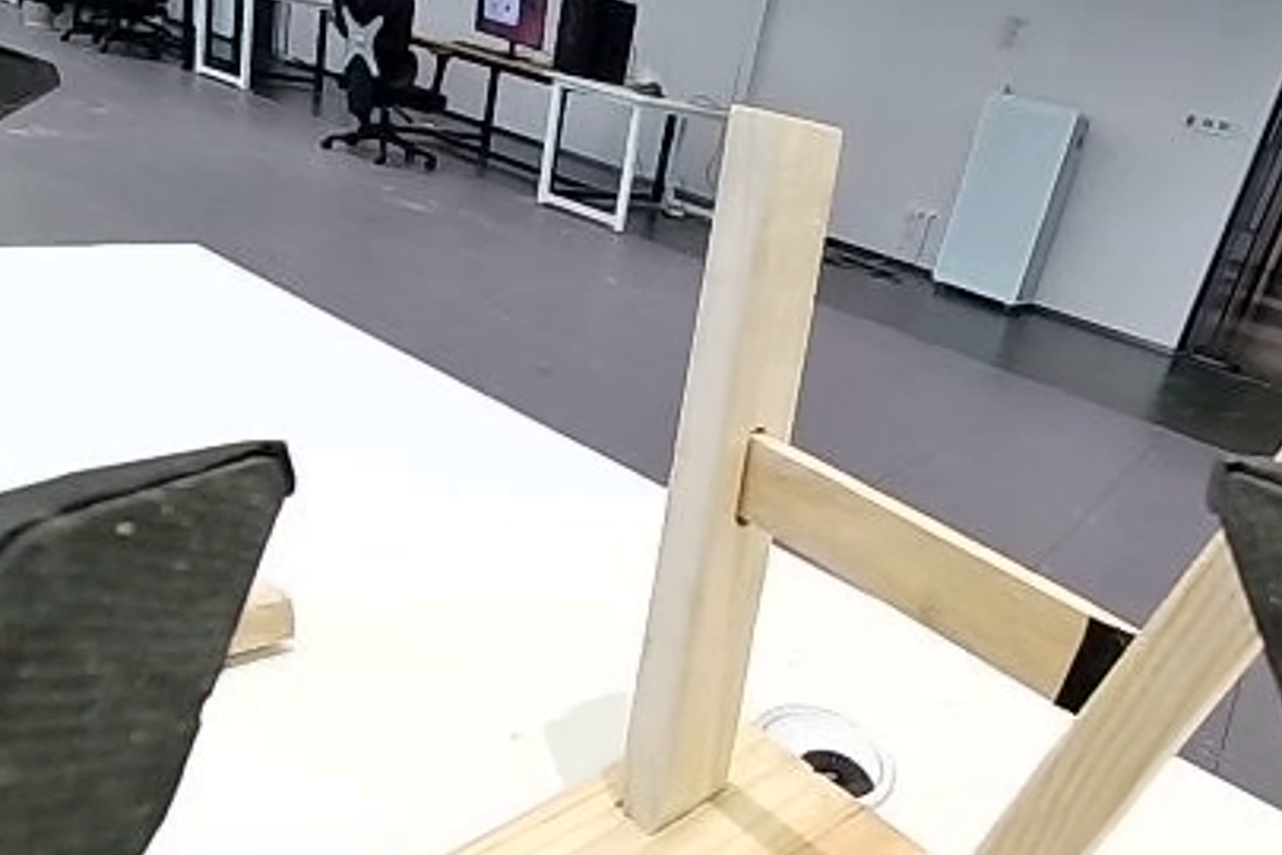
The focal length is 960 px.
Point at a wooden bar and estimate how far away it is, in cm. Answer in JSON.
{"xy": [773, 204], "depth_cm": 25.8}
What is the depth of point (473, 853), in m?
0.271
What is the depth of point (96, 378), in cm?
52.9
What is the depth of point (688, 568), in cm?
28.4
